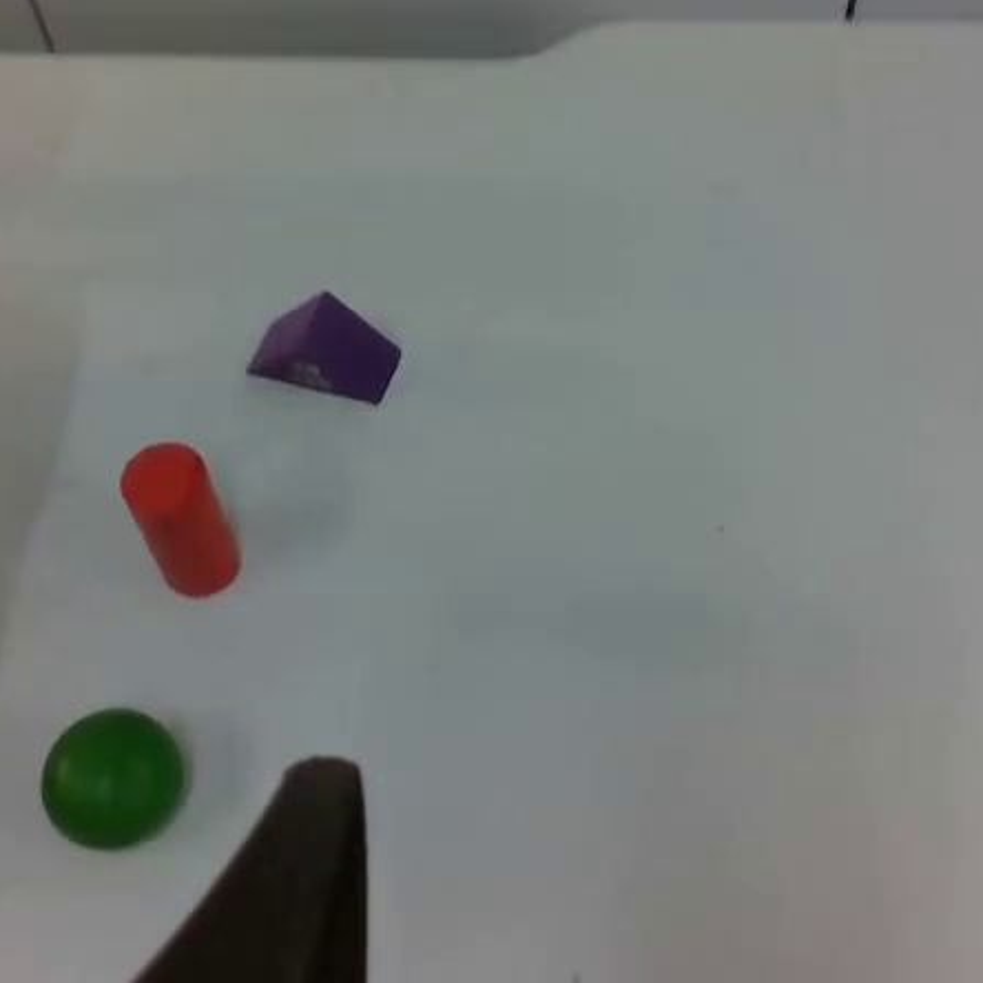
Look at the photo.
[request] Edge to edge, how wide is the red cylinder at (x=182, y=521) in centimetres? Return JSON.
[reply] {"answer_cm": 2.7}
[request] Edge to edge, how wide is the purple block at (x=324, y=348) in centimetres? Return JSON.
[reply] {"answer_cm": 3.7}
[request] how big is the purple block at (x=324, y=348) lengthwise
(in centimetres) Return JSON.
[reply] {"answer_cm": 5.6}
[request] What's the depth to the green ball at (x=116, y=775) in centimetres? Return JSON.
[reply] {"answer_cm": 42.2}
